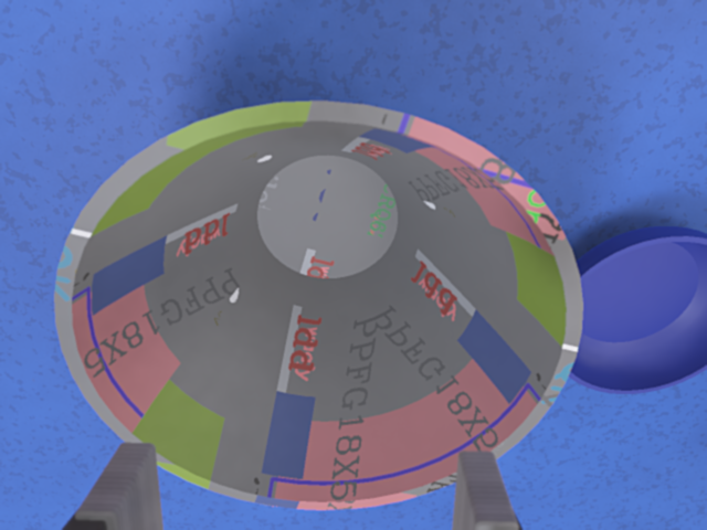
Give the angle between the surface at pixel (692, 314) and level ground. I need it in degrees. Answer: 37 degrees
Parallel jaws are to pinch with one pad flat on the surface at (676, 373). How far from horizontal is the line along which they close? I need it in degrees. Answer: 5 degrees
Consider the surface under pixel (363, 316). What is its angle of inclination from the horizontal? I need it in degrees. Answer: 59 degrees
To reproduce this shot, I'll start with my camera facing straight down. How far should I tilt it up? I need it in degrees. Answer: 33 degrees
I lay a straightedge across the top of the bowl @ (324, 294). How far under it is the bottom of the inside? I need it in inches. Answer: 3.2 inches
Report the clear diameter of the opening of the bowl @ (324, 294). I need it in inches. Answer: 5.7 inches
